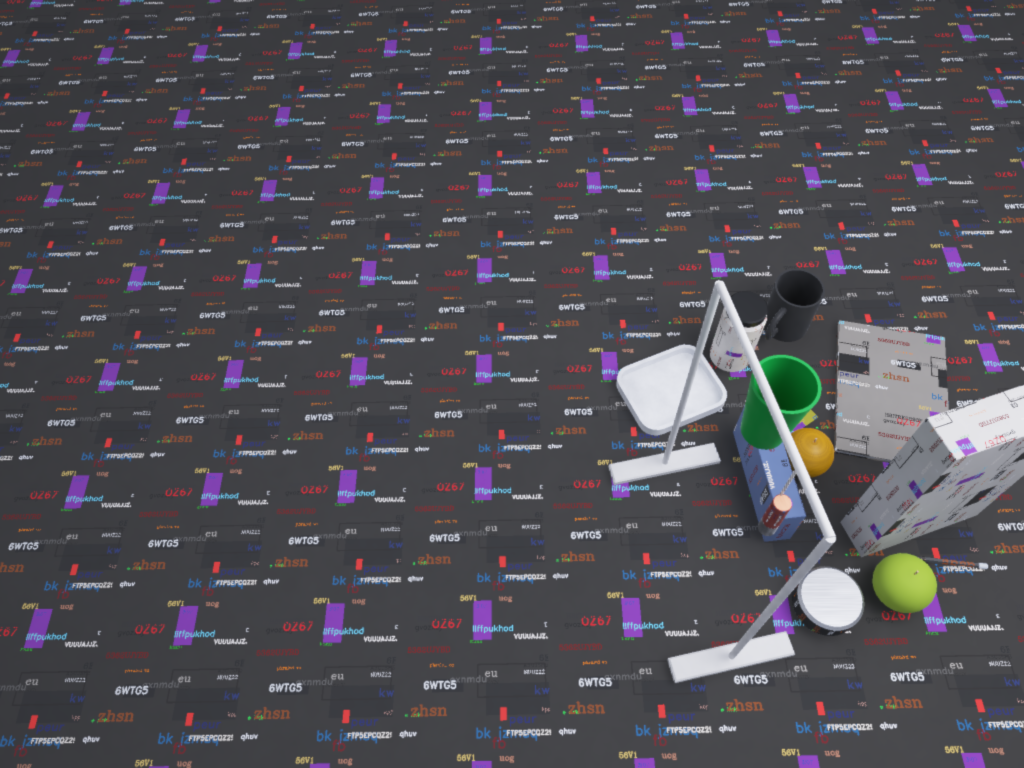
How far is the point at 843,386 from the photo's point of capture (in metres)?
1.28

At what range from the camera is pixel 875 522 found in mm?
1084

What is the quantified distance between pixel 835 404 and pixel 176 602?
0.99m

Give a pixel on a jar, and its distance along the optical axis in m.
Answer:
(726,338), 1.242 m

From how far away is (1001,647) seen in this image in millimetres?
1081

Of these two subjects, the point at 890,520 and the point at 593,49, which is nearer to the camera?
the point at 890,520

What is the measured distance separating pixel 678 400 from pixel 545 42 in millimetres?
886

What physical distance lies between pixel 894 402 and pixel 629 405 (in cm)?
40.0

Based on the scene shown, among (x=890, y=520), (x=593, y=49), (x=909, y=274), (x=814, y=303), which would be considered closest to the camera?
(x=890, y=520)

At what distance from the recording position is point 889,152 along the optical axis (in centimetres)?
155.0

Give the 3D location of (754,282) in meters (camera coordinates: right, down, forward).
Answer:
(0.406, -0.170, 1.399)

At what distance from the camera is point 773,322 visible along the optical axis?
1268 millimetres

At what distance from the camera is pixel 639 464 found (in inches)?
47.84

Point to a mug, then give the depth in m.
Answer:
(788,315), 1.281 m

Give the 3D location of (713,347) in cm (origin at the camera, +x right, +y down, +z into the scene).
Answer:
(31.2, -5.7, 129.4)

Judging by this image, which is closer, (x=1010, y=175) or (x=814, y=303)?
(x=814, y=303)

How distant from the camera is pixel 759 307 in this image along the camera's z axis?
47.52 inches

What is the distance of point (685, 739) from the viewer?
1.03 m

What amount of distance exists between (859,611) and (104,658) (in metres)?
0.98
